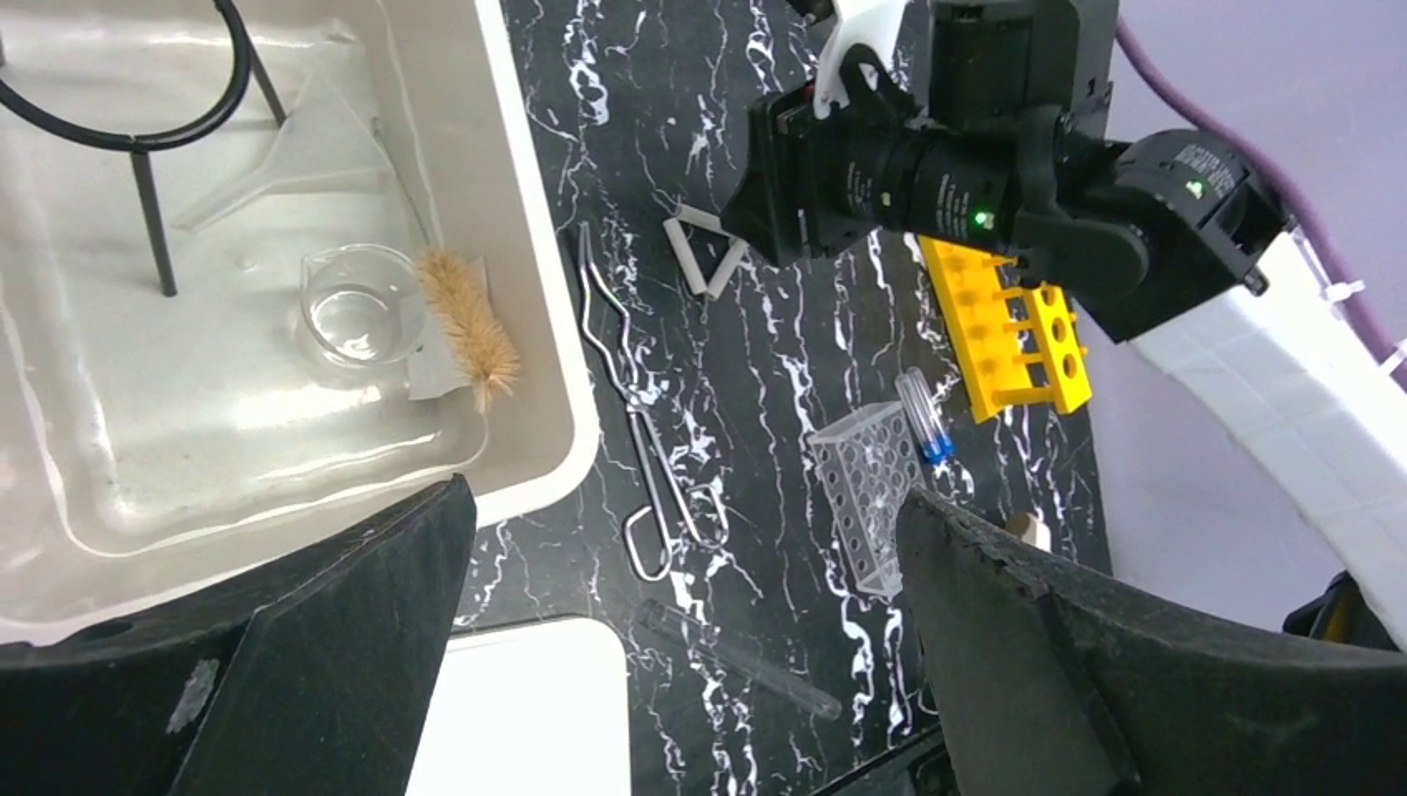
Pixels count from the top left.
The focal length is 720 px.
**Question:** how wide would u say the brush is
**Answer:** Roughly 2.3 cm.

